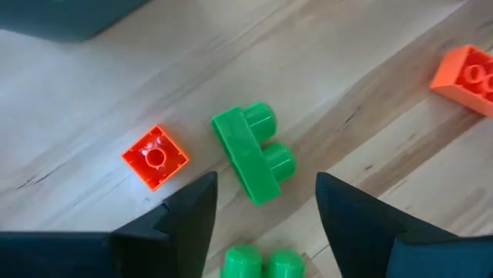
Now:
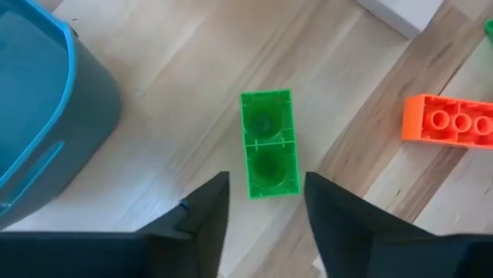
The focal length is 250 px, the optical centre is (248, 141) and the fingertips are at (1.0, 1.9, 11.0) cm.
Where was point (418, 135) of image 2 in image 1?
[453, 82]
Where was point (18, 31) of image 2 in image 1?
out of view
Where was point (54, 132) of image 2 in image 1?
out of view
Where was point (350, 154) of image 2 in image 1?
[380, 87]
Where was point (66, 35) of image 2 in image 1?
out of view
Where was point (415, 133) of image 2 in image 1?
[450, 80]
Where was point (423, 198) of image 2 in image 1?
[430, 150]
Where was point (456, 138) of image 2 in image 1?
[484, 95]
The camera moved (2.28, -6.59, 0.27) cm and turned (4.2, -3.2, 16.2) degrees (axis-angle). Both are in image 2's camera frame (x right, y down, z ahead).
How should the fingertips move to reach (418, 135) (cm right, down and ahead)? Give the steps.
Match in image 1: (453, 82)
Lens distortion: small
Without the rotation = (453, 82) rotated by (-4.2, 3.2, -16.2) degrees = (449, 41)
Disparity in y = 41 - 135 = -94 px
Pixels from centre = 41 - 141 = -100 px
Depth = (focal length · move down - pixels from centre · move ahead) / disparity = (250 · (-6.59) - (-100) · 0.27) / (-94) = (-1647.5 - (-27)) / (-94) = -1620.5 / (-94) = 17.2 cm
Right of the camera = (x - centre x) · depth / focal length = (418 - 248) · 17.2 / 250 = 11.7 cm
Down from the camera = (y - centre y) · depth / focal length = (135 - 141) · 17.2 / 250 = -0.4 cm
Offset = (right, down, depth) - fingertips = (11.7, -0.4, 17.2) - (1.0, 1.9, 11.0) = (10.7, -2.3, 6.2) cm
Is that point where the fingertips would close? no
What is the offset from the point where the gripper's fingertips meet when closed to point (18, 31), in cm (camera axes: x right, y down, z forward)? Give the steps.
Match in image 1: out of view, so can't triangulate
Estimated depth ≈ 17.1 cm
Right of the camera ≈ -15.9 cm
Down from the camera ≈ -7.6 cm
Offset = (right, down, depth) - fingertips = (-15.9, -7.6, 17.1) - (1.0, 1.9, 11.0) = (-16.9, -9.5, 6.1) cm
Is that point where the fingertips would close? no
